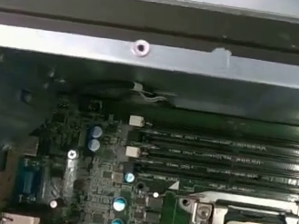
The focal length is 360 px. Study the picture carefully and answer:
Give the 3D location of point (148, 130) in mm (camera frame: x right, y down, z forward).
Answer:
(-1, 13, 246)

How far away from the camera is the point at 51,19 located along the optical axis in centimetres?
10.6

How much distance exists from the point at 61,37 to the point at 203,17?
41 millimetres

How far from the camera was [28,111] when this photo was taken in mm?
178

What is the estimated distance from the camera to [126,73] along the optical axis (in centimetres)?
18.6

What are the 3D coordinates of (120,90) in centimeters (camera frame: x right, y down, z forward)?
(-1.7, -1.3, 22.0)

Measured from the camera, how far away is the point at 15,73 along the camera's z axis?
0.151 meters

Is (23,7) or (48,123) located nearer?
(23,7)

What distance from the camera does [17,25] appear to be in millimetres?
106

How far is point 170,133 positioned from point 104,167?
1.99 inches

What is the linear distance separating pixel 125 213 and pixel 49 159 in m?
0.064

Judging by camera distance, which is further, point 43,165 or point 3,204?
point 43,165

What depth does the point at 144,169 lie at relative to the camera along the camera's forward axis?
246mm

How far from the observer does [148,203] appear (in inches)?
9.59

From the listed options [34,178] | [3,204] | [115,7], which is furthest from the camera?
[34,178]

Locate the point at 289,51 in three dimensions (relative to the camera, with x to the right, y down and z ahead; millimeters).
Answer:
(40, -17, 103)

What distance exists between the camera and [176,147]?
0.247 meters

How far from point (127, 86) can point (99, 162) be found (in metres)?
0.068

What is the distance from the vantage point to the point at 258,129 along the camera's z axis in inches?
9.75

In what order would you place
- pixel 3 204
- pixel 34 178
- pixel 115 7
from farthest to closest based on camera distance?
pixel 34 178
pixel 3 204
pixel 115 7

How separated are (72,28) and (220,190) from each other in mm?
174

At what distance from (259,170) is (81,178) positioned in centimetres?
12.3
